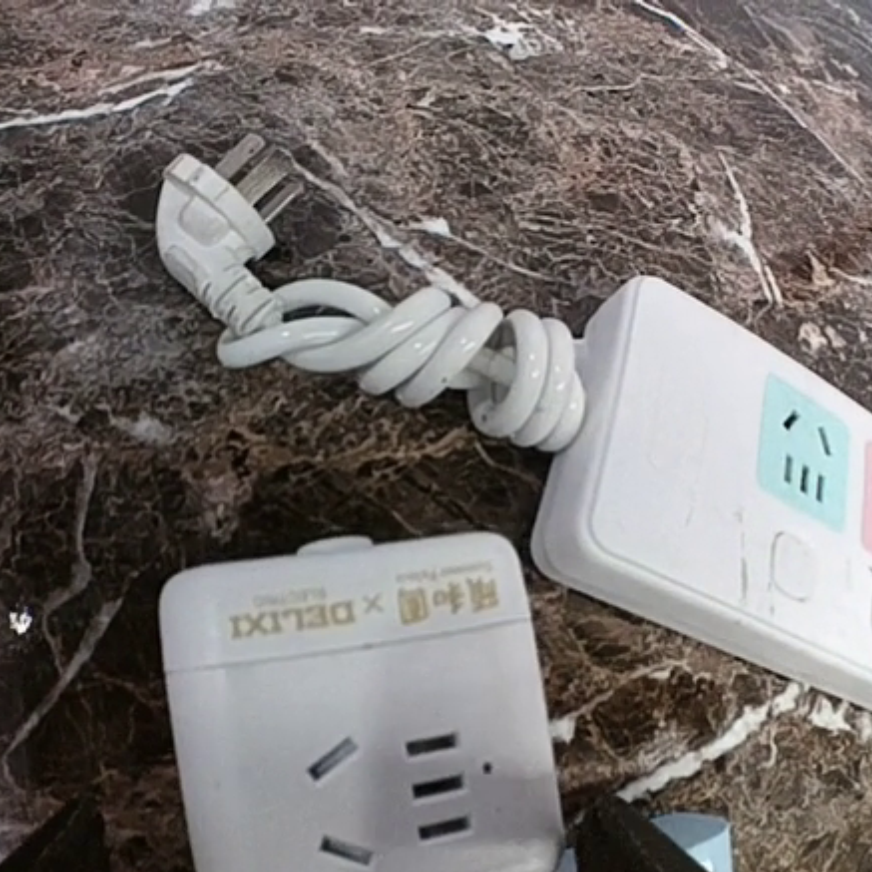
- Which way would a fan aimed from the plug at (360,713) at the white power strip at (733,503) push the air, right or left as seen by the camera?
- right
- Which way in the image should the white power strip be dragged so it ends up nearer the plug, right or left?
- left
